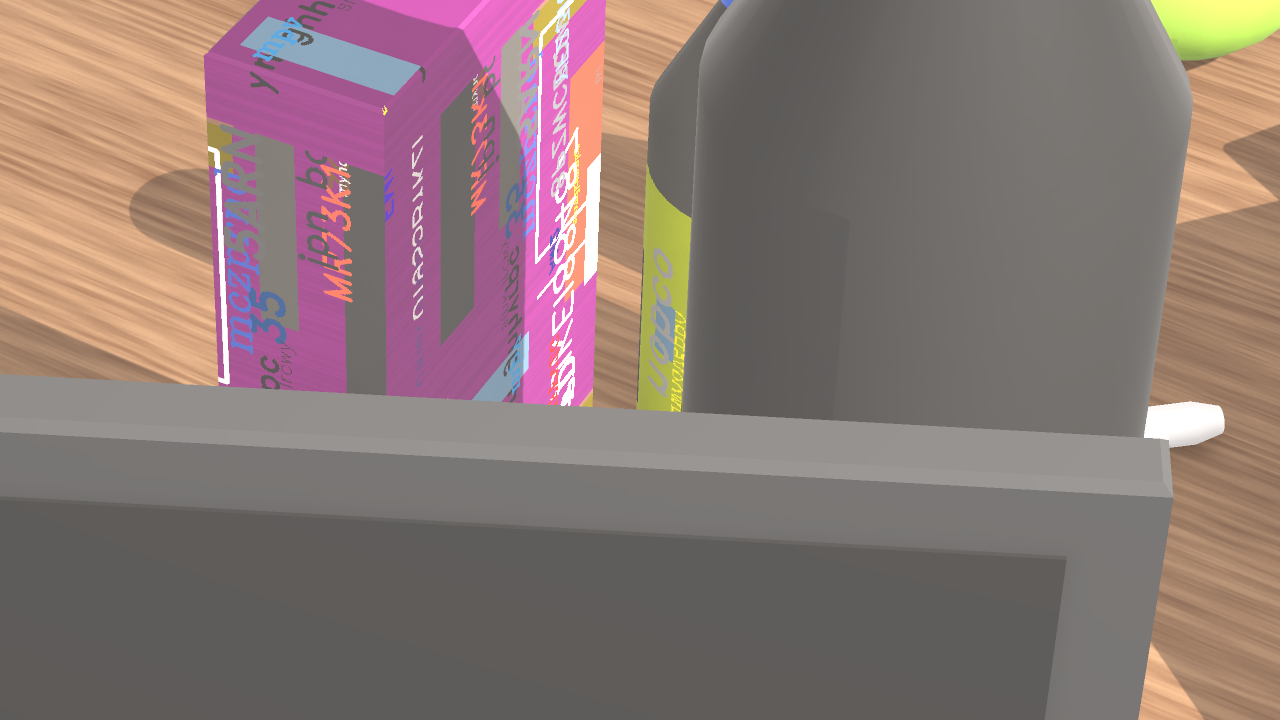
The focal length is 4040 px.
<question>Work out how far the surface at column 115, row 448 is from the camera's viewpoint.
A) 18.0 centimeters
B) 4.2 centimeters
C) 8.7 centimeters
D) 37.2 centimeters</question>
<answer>D) 37.2 centimeters</answer>
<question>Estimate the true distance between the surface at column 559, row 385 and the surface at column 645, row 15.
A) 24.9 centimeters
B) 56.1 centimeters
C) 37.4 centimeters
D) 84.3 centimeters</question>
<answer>A) 24.9 centimeters</answer>
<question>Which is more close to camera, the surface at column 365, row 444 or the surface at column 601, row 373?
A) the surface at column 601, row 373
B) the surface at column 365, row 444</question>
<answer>B) the surface at column 365, row 444</answer>
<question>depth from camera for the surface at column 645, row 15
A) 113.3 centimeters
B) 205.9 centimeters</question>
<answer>A) 113.3 centimeters</answer>
